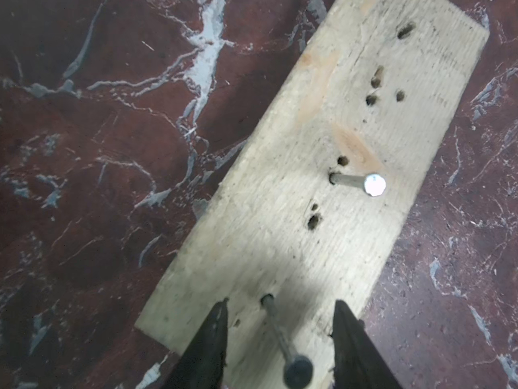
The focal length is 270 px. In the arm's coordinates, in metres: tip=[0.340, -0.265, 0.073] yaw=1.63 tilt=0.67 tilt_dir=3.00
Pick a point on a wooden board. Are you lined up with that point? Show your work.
Wooden board: pixel (270, 210)
Where the gripper would land if lowered straight down: (279, 312)
Error right in the image ≈ -0.001 m
Error up in the image ≈ 0.033 m
Image right, in the arm's axes = (cos(yaw), sin(yaw)) = (cos(1.63), sin(1.63)) = (-0.059, 0.998)
Image up, in the arm's axes = (-sin(yaw), cos(yaw)) = (-0.998, -0.059)
Move = error right · image right + error up · image up = -0.001 · (-0.059, 0.998) + 0.033 · (-0.998, -0.059) = (-0.033, -0.003) m
Goal = tip + move = (0.340, -0.265) + (-0.033, -0.003) = (0.307, -0.268) m
Distance to move = √((-0.033)² + (-0.003)²) = 0.033 m
Lined up (within 0.02 m)? 0.033 ≥ 0.02, so no
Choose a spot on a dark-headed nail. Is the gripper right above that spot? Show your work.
Dark-headed nail: pixel (297, 373)
Where the gripper would land if lowered straight down: (279, 312)
Error right in the image ≈ 0.001 m
Error up in the image ≈ -0.005 m
Image right, in the arm's axes = (cos(yaw), sin(yaw)) = (cos(1.63), sin(1.63)) = (-0.059, 0.998)
Image up, in the arm's axes = (-sin(yaw), cos(yaw)) = (-0.998, -0.059)
Move = error right · image right + error up · image up = 0.001 · (-0.059, 0.998) + (-0.005) · (-0.998, -0.059) = (0.005, 0.001) m
Goal = tip + move = (0.340, -0.265) + (0.005, 0.001) = (0.345, -0.264) m
Distance to move = √(0.005² + 0.001²) = 0.005 m
Lined up (within 0.02 m)? 0.005 < 0.02, so yes
